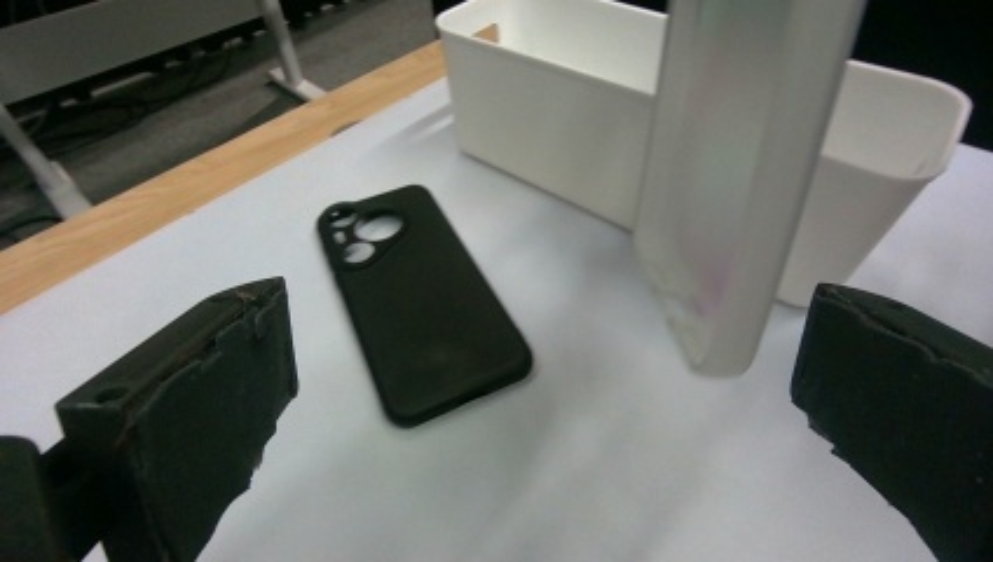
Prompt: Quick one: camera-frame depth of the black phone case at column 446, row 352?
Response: 25 centimeters

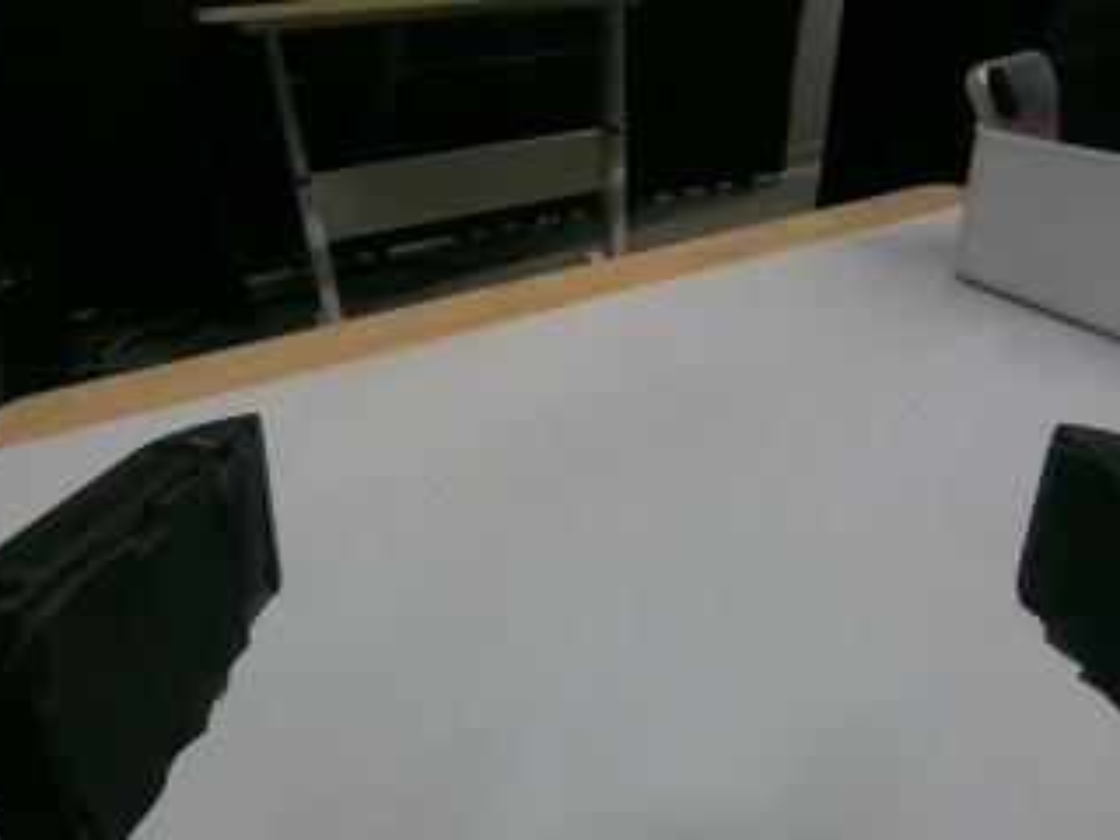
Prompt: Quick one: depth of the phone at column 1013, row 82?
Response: 45 centimeters

